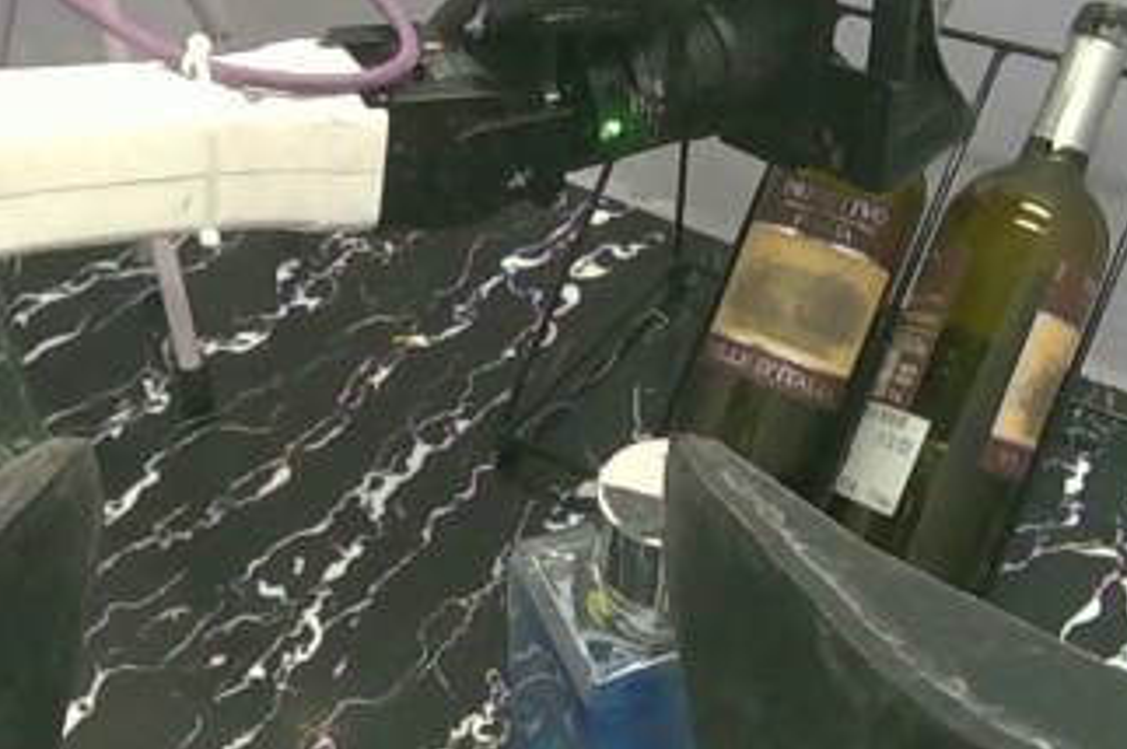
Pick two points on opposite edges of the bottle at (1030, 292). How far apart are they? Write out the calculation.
Actual size ≈ 7.2 cm
Endpoints: (929, 254), (1086, 314)
Size in the image = √((1086 − 929)² + (314 − 254)²) = 168 px
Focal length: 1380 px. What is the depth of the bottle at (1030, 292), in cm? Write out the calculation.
Distance = focal length × actual size ÷ size in the image = 1380 × 7.2 ÷ 168 = 59.1 cm
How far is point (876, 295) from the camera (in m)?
0.65
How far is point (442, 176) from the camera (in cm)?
50.9
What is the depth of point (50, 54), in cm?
103.4
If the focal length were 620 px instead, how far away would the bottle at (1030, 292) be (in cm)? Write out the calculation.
Distance = focal length × actual size ÷ size in the image = 620 × 7.2 ÷ 168 = 26.6 cm
